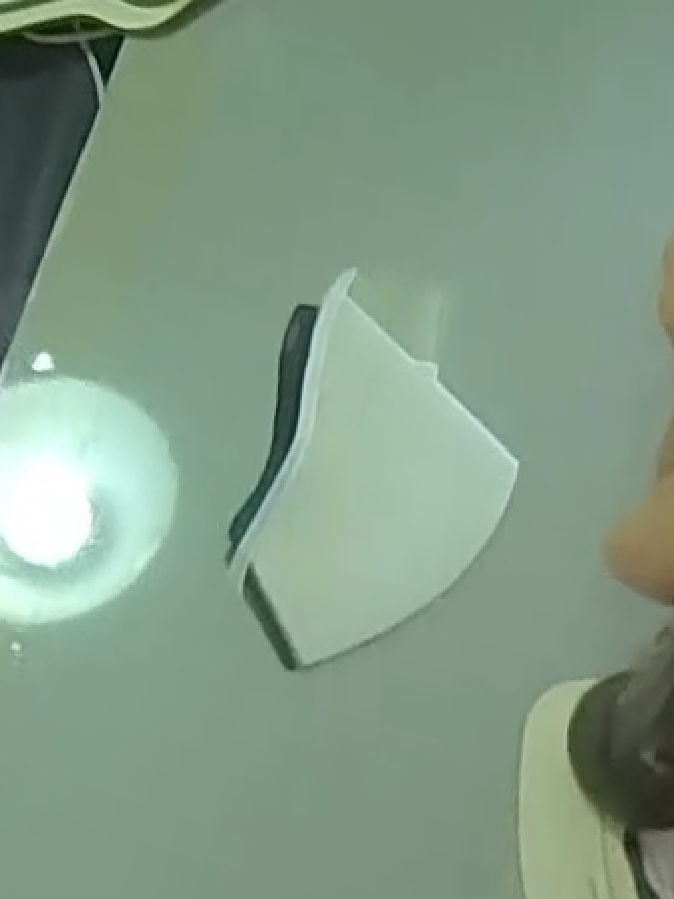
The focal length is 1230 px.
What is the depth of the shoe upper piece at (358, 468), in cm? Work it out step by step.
Opposite edges: (292, 313), (489, 542)
Actual size ~ 7.2 cm
Size in pixels = sqrt((489 - 292)**2 + (542 - 313)**2) = 302 px
Depth = focal length * actual size / size in pixels = 1230 * 7.2 / 302 = 29.3 cm
